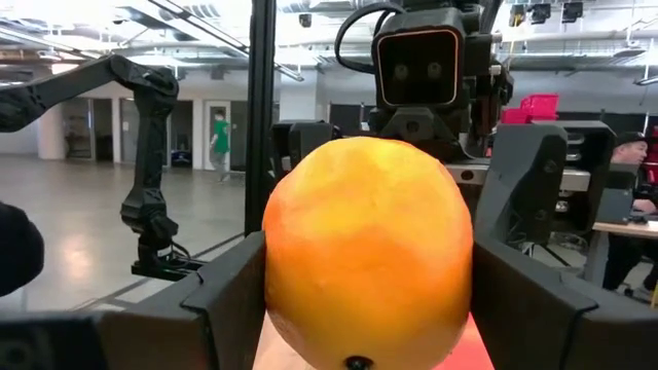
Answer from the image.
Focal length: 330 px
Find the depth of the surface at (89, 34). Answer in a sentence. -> Seen from the camera, the surface at (89, 34) lies at a depth of 4.79 meters.
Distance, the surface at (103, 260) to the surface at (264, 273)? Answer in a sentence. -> Going straight from the surface at (103, 260) to the surface at (264, 273) covers 3.29 meters.
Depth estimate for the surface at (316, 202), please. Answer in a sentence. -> As far as I can tell, the surface at (316, 202) is 0.09 meters from the camera.
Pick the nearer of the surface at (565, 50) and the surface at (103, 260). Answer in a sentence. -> For the surface at (565, 50) versus the surface at (103, 260), closer to the camera is the surface at (103, 260).
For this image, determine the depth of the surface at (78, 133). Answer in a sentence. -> The scene depth at the surface at (78, 133) is 5.31 meters.
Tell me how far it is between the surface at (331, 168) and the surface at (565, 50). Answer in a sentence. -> The straight-line distance between the surface at (331, 168) and the surface at (565, 50) is 5.63 meters.
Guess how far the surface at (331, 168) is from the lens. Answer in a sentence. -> Seen from the camera, the surface at (331, 168) lies at a depth of 0.10 meters.
